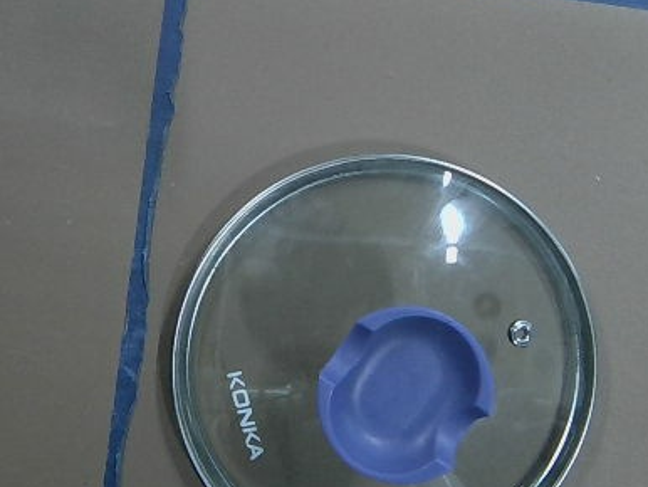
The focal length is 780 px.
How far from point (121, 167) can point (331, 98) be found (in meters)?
0.090

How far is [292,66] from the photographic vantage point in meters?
0.316

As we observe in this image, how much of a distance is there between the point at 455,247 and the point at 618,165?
0.077m

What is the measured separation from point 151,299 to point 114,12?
11.8cm

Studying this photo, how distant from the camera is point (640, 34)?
12.83 inches

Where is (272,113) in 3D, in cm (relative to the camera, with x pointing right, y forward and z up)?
(-2.1, 31.7, 5.3)

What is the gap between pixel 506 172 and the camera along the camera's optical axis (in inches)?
12.84

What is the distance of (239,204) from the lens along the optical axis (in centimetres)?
31.9

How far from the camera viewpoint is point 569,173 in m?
0.328

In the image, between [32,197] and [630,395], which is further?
[630,395]

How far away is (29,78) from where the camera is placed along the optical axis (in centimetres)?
31.0

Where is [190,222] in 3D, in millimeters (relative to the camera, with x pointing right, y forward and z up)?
(-55, 318, 9)

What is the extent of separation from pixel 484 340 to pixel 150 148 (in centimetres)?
15.9

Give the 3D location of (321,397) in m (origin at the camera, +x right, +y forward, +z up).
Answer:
(-0.001, 0.273, -0.053)

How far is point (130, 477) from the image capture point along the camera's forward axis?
323 millimetres

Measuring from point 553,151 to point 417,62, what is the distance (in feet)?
0.222

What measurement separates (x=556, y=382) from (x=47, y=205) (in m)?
0.222

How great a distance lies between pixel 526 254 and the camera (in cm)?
32.6

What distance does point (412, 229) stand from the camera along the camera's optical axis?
323mm

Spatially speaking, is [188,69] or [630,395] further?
[630,395]
